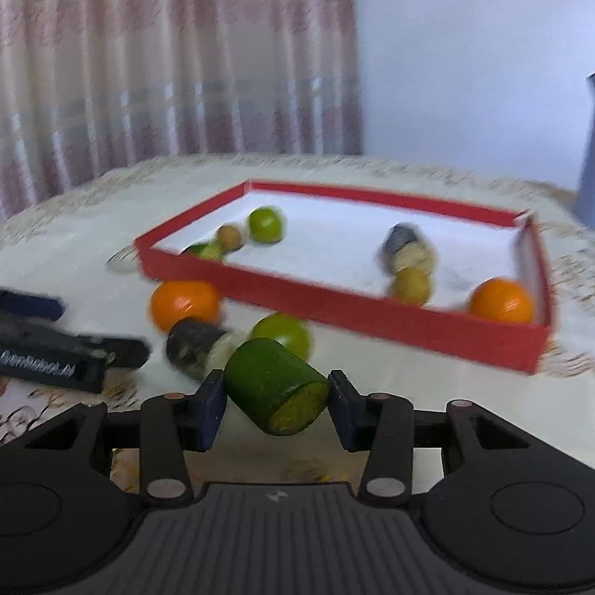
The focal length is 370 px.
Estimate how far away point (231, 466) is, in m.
0.155
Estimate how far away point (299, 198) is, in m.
0.412
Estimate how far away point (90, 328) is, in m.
0.254
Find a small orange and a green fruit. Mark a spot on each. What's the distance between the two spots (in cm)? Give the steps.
Small orange: pixel (175, 300), depth ≈ 22.1 cm
Green fruit: pixel (281, 327), depth ≈ 19.8 cm
Offset in the image plane ≈ 6.5 cm
Depth offset = 22.1 - 19.8 = 2.3 cm
Straight-line distance = sqrt(offset in the image plane^2 + depth offset^2) = sqrt(6.5^2 + 2.3^2) = 6.9 cm
